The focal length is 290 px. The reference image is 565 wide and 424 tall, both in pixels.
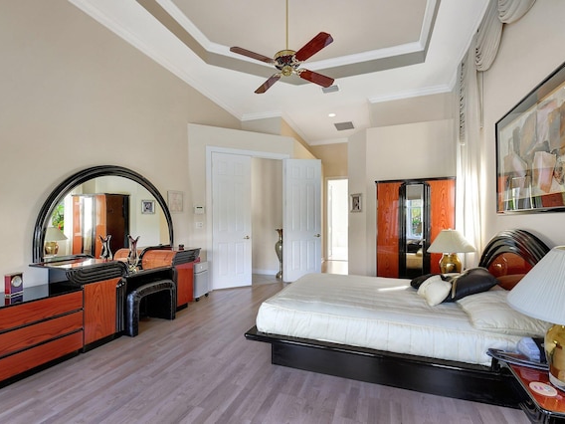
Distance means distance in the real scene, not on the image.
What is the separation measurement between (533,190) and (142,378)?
3.35 metres

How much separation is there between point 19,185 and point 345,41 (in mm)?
4046

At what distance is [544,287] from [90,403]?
2.79m

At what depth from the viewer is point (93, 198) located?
3268 millimetres

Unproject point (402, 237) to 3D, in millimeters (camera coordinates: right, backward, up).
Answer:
(1795, -4362, -382)

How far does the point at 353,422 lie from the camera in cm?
186

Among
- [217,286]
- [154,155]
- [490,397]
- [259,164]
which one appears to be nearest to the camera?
[490,397]

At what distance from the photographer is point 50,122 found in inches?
113

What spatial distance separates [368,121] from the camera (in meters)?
6.61

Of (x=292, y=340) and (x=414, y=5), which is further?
(x=414, y=5)

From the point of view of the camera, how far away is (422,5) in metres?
3.25

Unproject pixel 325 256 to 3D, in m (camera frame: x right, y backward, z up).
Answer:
(1.24, -8.32, -1.27)

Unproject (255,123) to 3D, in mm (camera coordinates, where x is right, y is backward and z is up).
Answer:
(-580, -6163, 1862)

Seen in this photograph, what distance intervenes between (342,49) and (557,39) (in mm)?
2679

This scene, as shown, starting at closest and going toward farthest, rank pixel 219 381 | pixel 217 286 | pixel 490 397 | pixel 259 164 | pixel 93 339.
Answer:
pixel 490 397 → pixel 219 381 → pixel 93 339 → pixel 217 286 → pixel 259 164

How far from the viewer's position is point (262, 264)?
6.70 meters

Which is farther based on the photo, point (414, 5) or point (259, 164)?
point (259, 164)

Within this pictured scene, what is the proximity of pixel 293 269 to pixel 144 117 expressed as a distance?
144 inches

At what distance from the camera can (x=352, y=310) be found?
7.40 feet

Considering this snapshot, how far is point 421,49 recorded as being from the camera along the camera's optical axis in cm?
401

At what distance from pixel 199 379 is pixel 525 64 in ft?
11.8

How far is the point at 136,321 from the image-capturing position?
3.20 m

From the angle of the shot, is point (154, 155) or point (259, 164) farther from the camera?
point (259, 164)
